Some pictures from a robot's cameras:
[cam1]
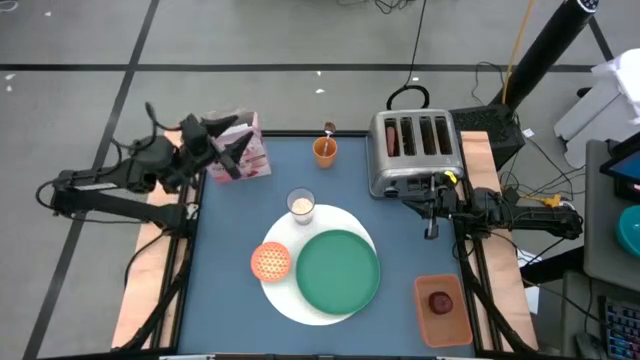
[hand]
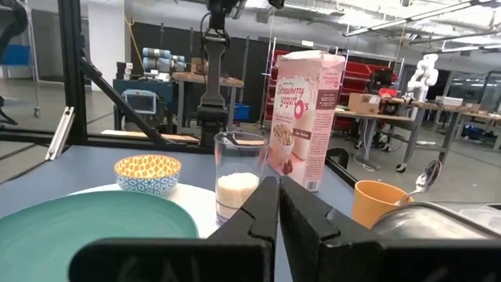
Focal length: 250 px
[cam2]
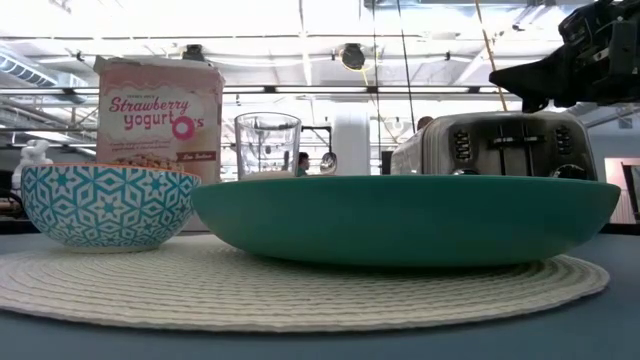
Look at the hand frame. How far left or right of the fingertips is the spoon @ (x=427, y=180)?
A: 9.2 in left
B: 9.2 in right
B
